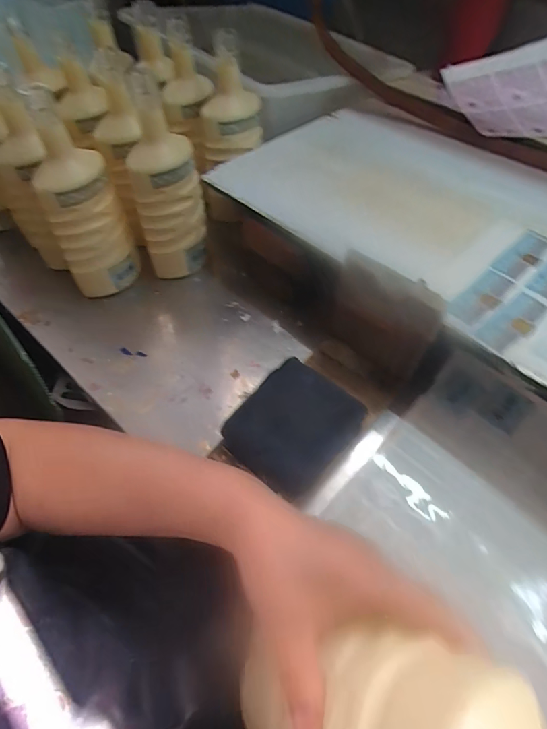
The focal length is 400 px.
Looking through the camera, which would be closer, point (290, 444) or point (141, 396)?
point (290, 444)

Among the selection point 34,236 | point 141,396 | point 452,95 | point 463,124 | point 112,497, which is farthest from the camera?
point 452,95

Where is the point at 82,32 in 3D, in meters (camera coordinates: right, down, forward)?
(-0.264, -0.460, 0.551)

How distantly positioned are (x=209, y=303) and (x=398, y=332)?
27.9 centimetres

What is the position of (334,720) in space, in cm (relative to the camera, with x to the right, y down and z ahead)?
(2.9, 17.2, 19.3)

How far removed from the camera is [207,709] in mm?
411

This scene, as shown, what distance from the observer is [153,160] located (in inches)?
19.55

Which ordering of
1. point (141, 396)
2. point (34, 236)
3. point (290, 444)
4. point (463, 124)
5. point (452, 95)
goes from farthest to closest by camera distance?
point (452, 95) > point (463, 124) > point (34, 236) > point (141, 396) > point (290, 444)

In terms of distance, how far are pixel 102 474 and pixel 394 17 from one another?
977mm

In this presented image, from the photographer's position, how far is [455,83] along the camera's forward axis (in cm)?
69.7

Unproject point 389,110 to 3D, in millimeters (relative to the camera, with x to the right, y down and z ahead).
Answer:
(179, -392, 614)

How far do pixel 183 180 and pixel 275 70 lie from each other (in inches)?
17.33

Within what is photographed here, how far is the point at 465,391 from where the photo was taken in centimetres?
48.4

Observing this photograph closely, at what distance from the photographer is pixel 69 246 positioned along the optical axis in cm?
49.7

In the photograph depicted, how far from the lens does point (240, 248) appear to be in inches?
23.22

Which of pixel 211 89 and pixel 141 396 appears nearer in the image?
pixel 141 396

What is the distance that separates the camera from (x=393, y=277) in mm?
424

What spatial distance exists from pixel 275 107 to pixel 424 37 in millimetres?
507

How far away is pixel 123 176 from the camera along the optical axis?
1.723ft

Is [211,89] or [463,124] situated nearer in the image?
[211,89]

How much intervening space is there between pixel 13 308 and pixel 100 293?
0.117 meters

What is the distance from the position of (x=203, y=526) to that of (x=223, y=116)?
0.517m

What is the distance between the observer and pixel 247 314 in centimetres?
57.8
